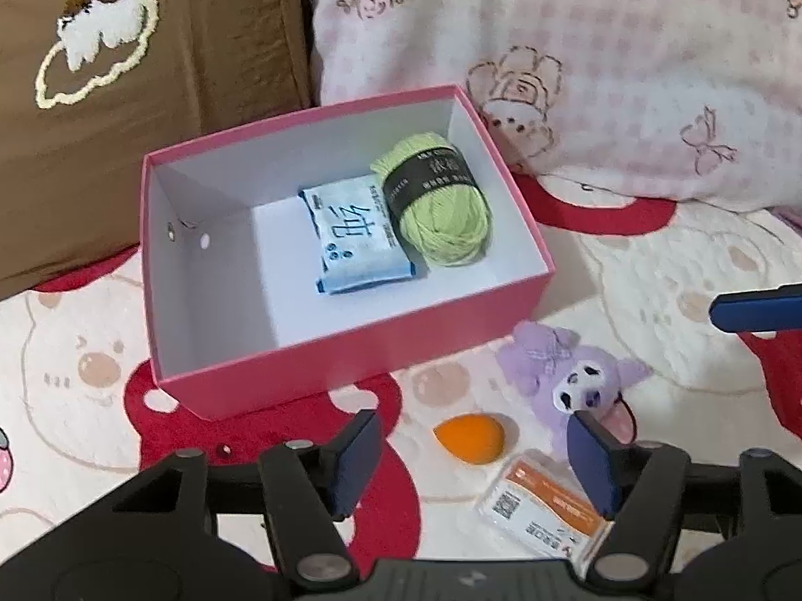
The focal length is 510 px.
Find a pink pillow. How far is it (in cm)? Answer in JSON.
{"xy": [642, 37], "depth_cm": 41.6}
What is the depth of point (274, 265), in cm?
43.8
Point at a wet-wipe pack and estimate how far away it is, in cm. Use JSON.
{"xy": [363, 252], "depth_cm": 42.4}
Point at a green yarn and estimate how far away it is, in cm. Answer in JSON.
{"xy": [447, 221], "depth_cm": 41.3}
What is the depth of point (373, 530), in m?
0.349
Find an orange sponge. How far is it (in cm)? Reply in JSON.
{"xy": [472, 439], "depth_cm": 36.9}
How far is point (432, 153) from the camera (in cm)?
42.5
